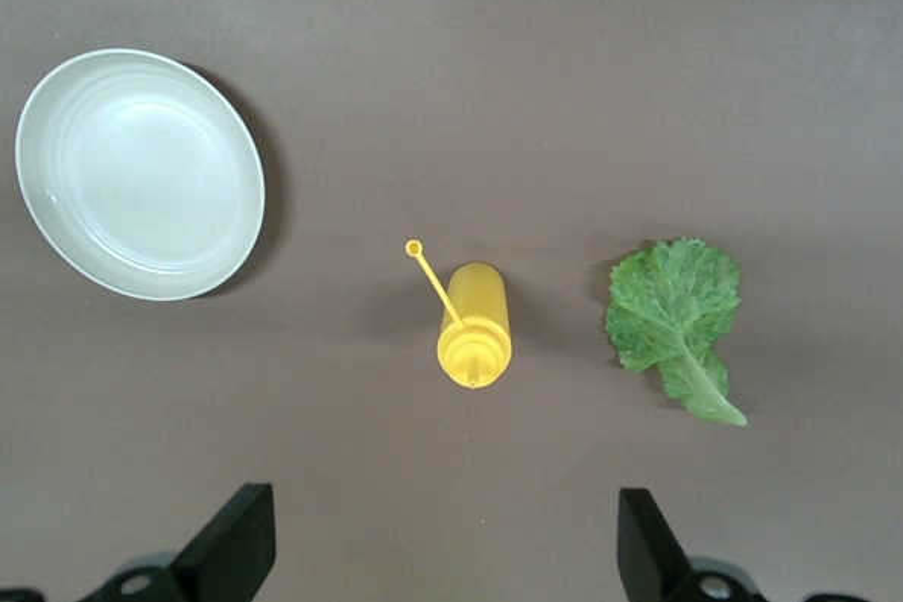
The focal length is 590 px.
Looking at this photo's reflection in a mirror, which side of the picture is the green lettuce leaf on, left or right?
left

If the yellow squeeze bottle at x=475, y=348 were pushed toward the left edge of the photo, would it get horizontally farther from the green lettuce leaf?
yes

